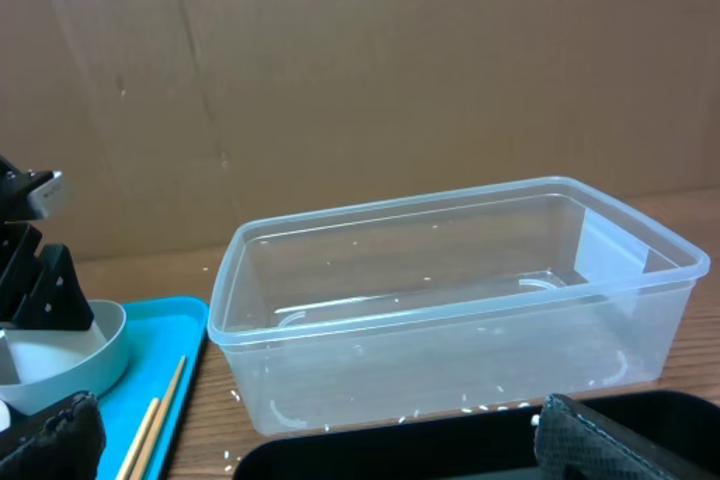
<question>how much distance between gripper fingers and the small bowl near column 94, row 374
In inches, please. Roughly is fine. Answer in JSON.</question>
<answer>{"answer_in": 14}</answer>
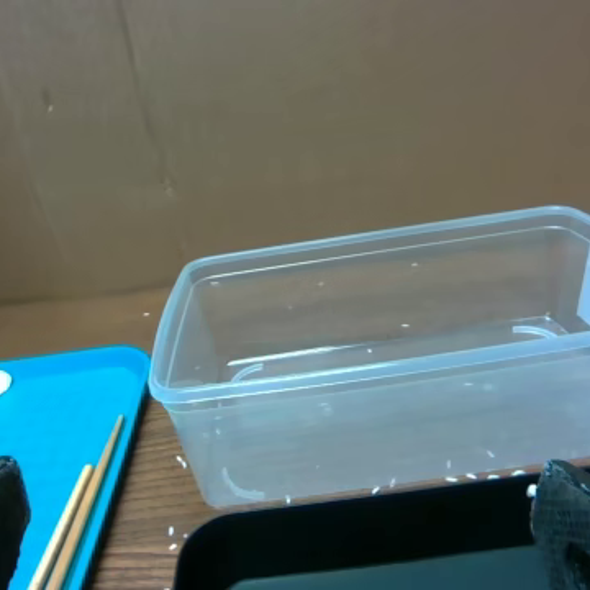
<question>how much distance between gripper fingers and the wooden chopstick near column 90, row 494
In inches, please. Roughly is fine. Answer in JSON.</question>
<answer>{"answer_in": 12}</answer>
